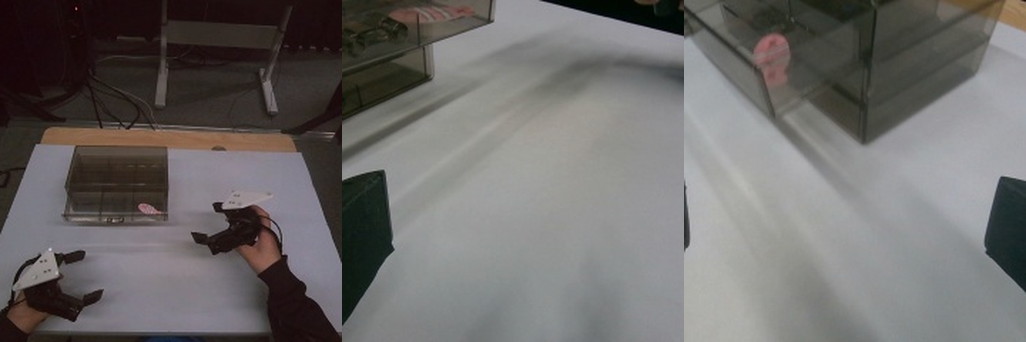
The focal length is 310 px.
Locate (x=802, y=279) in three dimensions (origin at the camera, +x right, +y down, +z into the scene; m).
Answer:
(-0.030, 0.063, 0.177)

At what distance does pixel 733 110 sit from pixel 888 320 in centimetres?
20.7

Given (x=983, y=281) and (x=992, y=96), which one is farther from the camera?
(x=992, y=96)

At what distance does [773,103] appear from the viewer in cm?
15.3

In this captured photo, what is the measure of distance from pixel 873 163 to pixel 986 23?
0.135 m

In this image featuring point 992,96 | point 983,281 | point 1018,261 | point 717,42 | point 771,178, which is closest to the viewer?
point 1018,261

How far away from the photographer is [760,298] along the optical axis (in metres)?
0.169

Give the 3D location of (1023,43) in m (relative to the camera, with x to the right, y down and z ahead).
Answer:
(0.159, -0.122, 0.324)

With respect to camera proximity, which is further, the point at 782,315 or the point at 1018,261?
the point at 782,315

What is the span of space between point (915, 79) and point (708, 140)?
0.549 ft

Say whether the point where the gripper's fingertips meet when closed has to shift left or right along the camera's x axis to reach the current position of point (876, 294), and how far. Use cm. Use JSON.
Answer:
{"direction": "right", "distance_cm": 2.1}

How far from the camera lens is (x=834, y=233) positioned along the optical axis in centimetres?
19.6

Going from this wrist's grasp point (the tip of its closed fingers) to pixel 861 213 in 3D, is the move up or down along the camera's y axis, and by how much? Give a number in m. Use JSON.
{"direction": "down", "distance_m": 0.021}

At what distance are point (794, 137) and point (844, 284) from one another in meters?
0.122

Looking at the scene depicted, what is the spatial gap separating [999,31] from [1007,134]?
0.145 meters

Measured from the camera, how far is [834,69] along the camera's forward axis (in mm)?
174

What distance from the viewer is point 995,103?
272mm

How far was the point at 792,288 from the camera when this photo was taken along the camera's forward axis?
0.174m

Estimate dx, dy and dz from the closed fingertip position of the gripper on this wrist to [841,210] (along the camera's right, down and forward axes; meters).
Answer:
(0.000, 0.019, 0.094)

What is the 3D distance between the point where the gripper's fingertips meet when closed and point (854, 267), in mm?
87

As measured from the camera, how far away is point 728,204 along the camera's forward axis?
0.672 ft

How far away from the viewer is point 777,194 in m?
0.212

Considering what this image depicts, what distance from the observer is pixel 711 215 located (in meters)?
0.199

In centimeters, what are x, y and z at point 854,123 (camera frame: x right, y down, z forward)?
(-0.1, -3.6, 23.4)

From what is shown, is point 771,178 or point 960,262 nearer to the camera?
point 960,262

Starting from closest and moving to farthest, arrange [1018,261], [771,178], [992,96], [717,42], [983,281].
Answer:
1. [1018,261]
2. [717,42]
3. [983,281]
4. [771,178]
5. [992,96]

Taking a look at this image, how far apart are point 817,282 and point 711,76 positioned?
9.21 inches
